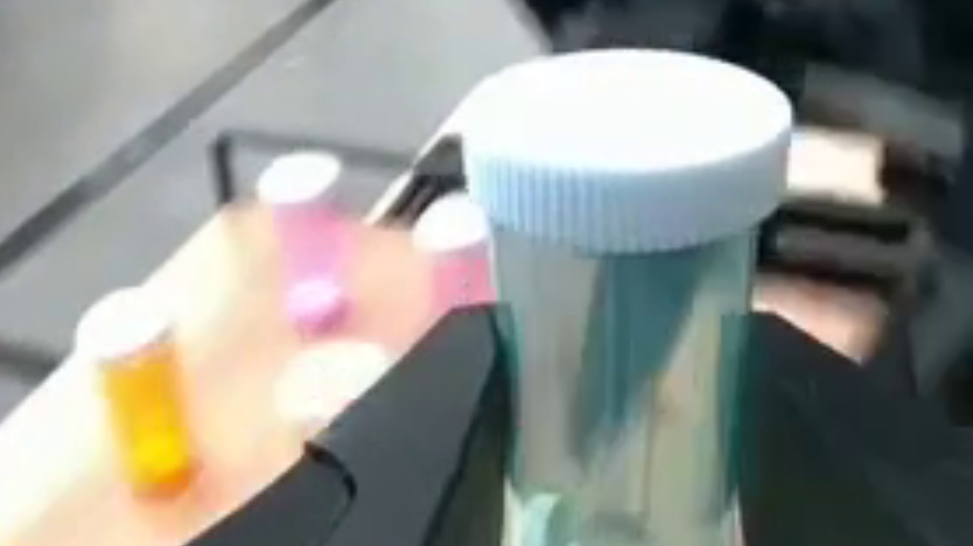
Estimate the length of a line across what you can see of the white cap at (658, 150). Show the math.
Real span ≈ 2.6 cm
Endpoints: (463, 150), (785, 150)
Span in the image = 785 - 463 = 322 px
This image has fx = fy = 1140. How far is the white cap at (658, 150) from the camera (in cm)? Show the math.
Distance from the camera = focal length · real span / span in the image = 1140 · 2.6 / 322 = 9.2 cm
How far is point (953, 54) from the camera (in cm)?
21.3
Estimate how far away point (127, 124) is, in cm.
264.2
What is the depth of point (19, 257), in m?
2.20
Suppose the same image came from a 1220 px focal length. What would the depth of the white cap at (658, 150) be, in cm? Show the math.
Distance from the camera = focal length · real span / span in the image = 1220 · 2.6 / 322 = 9.9 cm
